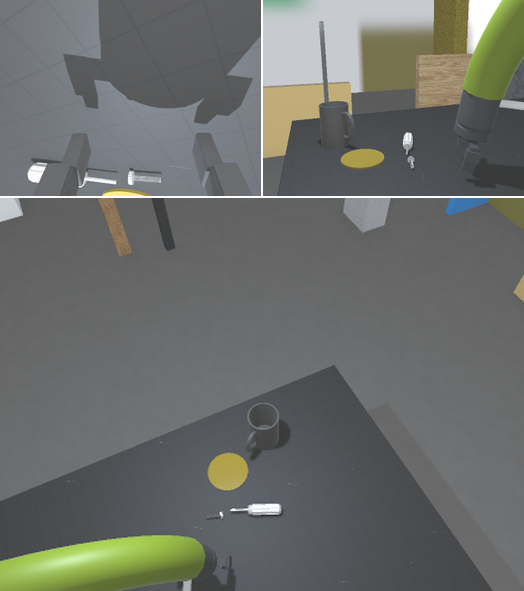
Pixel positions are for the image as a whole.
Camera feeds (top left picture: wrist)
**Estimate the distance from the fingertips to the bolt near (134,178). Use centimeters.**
About 10.4 cm.

